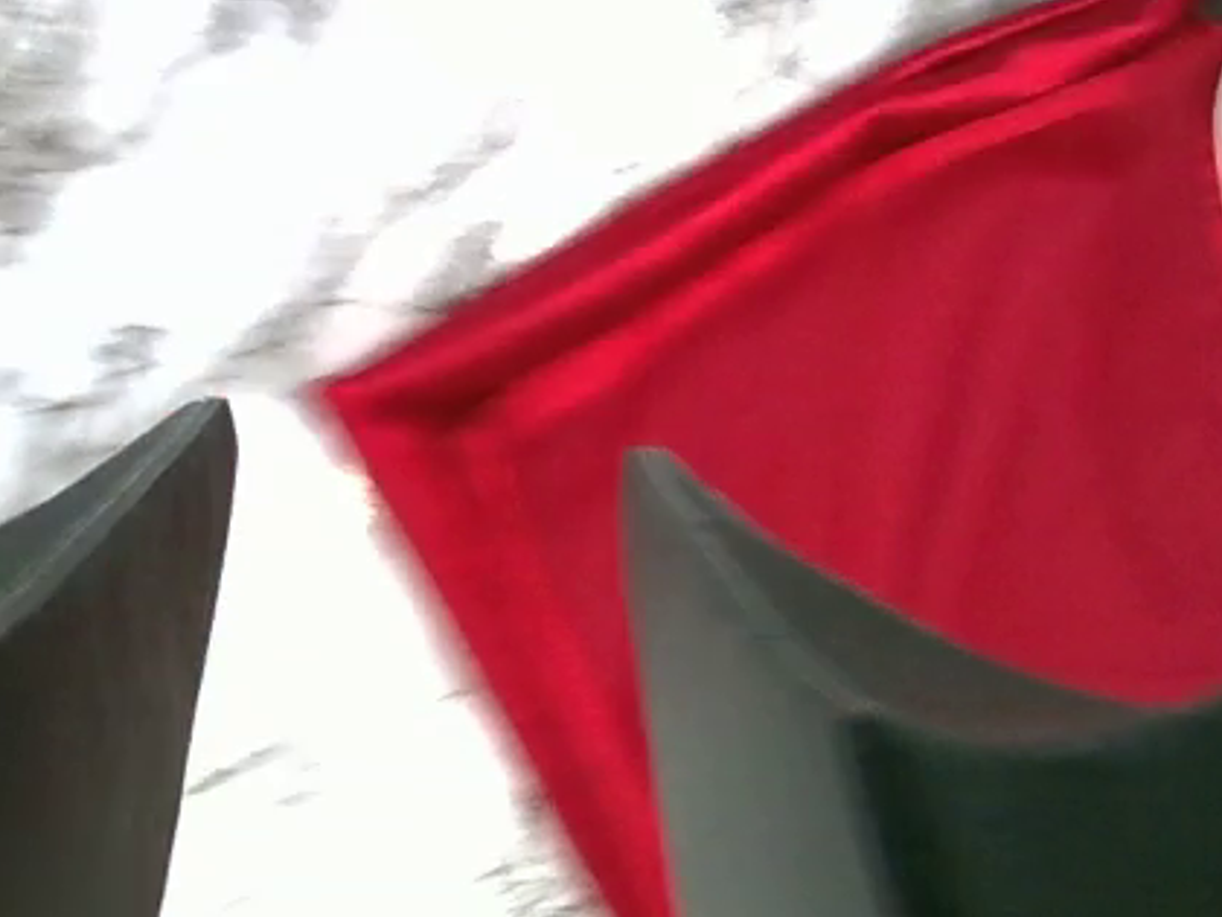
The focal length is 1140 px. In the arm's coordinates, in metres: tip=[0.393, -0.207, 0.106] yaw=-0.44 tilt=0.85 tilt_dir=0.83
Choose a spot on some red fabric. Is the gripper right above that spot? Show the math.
Red fabric: pixel (935, 318)
Where the gripper would land: (303, 393)
Offset right in the image ≈ 0.155 m
Offset up in the image ≈ 0.011 m
Image right, in the arm's axes = (cos(yaw), sin(yaw)) = (cos(-0.44), sin(-0.44)) = (0.905, -0.426)
Image up, in the arm's axes = (-sin(yaw), cos(yaw)) = (0.426, 0.905)
Move = offset right × image right + offset up × image up = 0.155 × (0.905, -0.426) + 0.011 × (0.426, 0.905) = (0.145, -0.056) m
Goal = tip + move = (0.393, -0.207) + (0.145, -0.056) = (0.538, -0.263) m
Length of the move = √(0.145² + (-0.056)²) = 0.155 m
Lined up (within 0.02 m)? 0.155 ≥ 0.02, so no
